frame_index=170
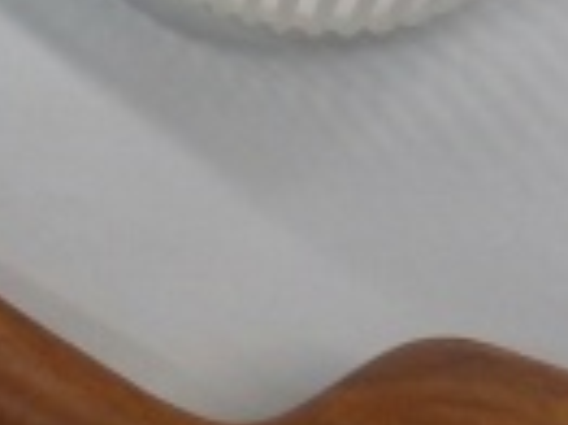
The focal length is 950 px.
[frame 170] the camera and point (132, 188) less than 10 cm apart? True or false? false
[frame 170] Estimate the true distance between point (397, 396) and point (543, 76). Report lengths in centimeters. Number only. 9.3
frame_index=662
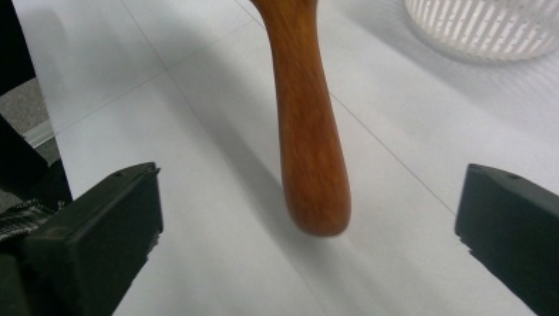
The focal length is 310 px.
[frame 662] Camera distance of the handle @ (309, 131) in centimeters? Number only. 13.6
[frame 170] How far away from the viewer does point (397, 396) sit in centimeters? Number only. 14.8
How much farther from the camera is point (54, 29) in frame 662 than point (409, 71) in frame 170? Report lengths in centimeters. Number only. 11.5
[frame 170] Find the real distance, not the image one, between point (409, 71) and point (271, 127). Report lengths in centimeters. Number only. 3.1
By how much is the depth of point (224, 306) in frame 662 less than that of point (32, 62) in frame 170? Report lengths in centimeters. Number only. 2.7
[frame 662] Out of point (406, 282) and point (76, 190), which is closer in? point (406, 282)
